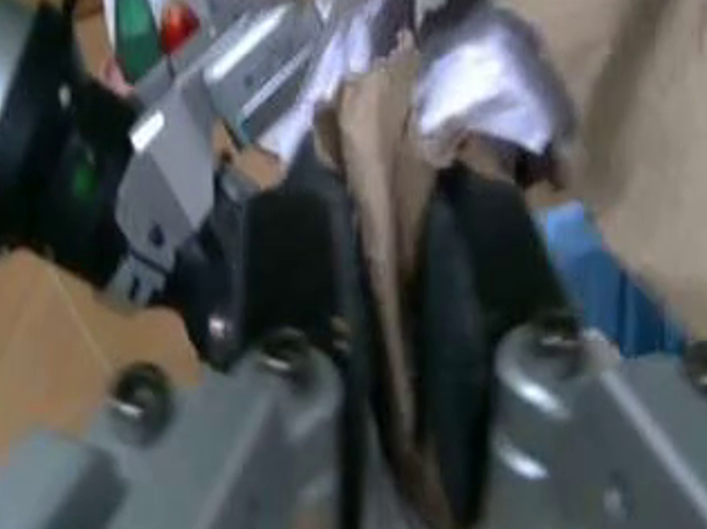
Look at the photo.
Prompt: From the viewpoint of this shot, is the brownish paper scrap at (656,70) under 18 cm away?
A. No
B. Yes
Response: B

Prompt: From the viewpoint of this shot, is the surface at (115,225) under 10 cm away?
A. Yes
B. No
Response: B

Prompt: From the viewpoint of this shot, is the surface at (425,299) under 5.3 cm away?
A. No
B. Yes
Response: A

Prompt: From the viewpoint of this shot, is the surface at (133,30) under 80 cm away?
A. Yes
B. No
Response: B

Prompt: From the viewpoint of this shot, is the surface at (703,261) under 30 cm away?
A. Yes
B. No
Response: A

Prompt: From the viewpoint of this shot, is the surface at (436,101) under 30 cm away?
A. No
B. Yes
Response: B

